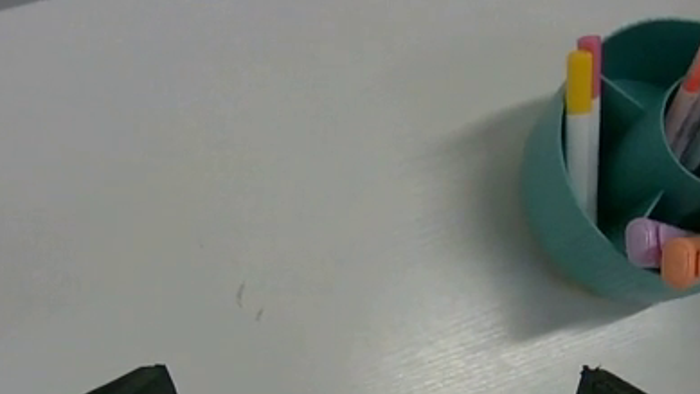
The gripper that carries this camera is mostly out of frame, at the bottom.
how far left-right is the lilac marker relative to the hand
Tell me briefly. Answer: I'd say 12.6 cm to the right.
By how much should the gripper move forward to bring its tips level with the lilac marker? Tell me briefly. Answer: I'd say 15.4 cm.
